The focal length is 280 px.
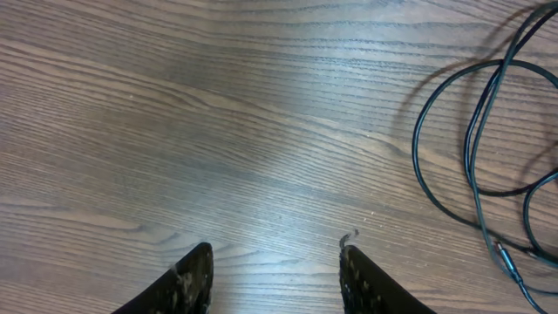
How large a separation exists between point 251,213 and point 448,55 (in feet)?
0.807

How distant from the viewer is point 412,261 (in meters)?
0.329

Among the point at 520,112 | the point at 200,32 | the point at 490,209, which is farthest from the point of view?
the point at 490,209

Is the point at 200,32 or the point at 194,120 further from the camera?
the point at 194,120

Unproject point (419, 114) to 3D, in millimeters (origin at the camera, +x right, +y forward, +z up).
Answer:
(136, 274, 42)

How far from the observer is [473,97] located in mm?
269

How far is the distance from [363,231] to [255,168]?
0.140 meters

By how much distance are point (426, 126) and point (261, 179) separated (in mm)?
174

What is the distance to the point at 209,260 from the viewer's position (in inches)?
3.62

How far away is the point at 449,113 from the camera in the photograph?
27.4 centimetres

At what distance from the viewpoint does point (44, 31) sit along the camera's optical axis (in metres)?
0.250

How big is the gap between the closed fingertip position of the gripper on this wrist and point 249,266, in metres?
0.255

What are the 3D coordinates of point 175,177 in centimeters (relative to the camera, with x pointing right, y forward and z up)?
(-10.8, 29.4, -2.1)

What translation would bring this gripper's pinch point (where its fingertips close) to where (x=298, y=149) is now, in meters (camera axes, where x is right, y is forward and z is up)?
(0.020, 0.190, 0.042)

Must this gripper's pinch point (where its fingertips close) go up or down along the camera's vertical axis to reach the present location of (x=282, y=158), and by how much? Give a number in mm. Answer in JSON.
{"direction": "up", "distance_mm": 33}

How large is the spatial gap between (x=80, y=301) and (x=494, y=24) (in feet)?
1.761

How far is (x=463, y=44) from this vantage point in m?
0.254

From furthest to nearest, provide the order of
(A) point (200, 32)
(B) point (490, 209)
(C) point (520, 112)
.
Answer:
1. (B) point (490, 209)
2. (C) point (520, 112)
3. (A) point (200, 32)

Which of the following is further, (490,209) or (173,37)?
(490,209)

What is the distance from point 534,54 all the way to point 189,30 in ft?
1.027

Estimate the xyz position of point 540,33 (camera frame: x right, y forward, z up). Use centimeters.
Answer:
(23.3, 25.1, 11.1)

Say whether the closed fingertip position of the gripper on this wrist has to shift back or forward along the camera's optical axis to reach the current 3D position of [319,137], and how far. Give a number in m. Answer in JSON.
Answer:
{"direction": "forward", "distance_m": 0.186}

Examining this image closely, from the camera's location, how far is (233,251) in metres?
0.323

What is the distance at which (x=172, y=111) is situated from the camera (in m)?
0.272

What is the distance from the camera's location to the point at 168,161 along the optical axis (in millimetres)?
289

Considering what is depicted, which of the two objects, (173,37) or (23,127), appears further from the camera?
(23,127)

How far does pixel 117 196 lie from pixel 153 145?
0.244ft
